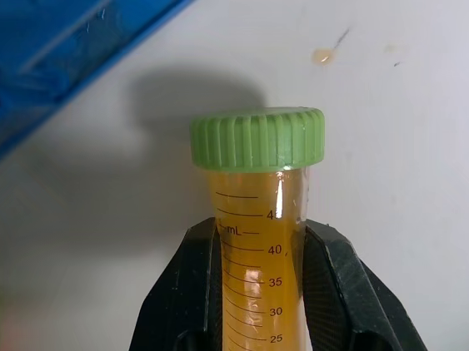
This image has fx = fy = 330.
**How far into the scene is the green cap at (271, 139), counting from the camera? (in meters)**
Roughly 0.076 m from the viewpoint.

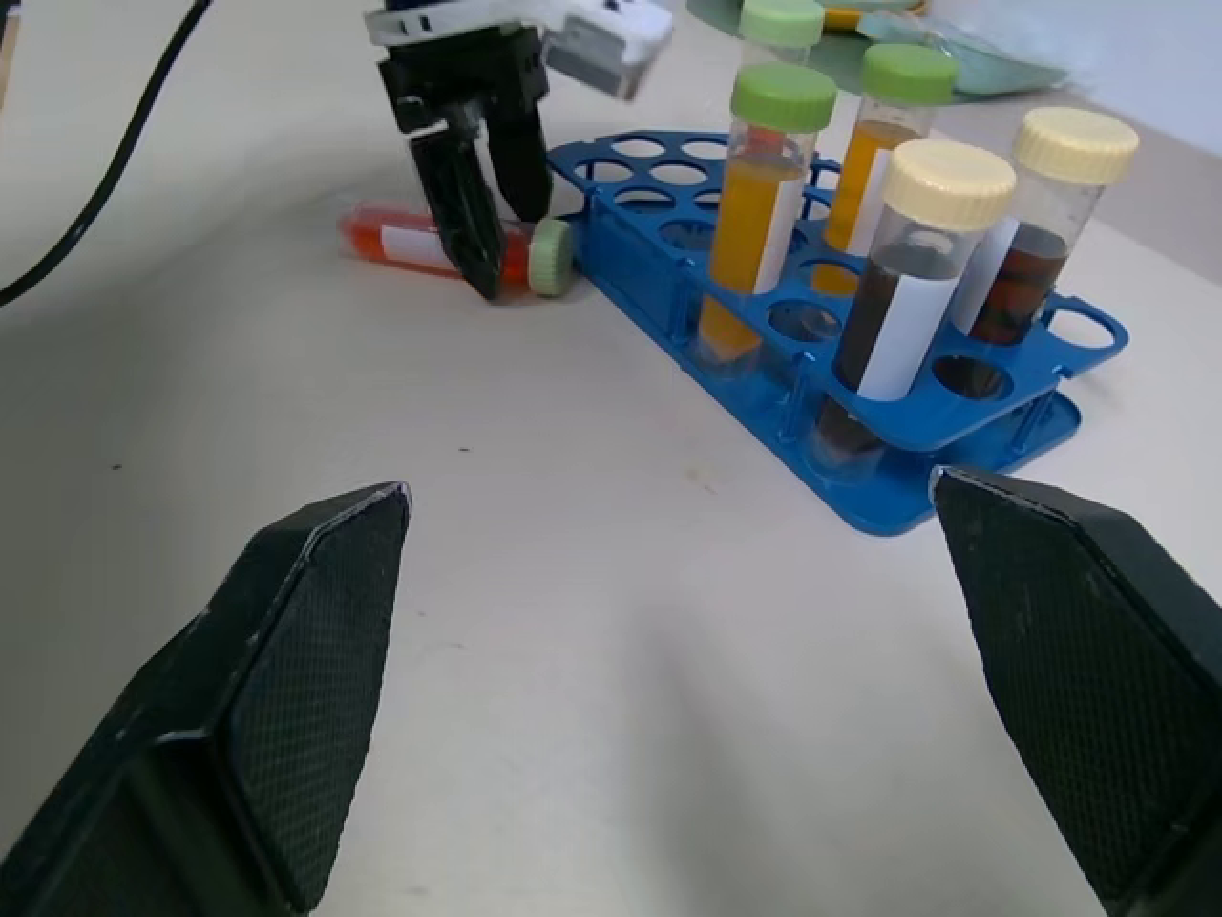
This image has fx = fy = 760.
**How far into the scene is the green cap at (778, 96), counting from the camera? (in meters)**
Roughly 0.247 m from the viewpoint.

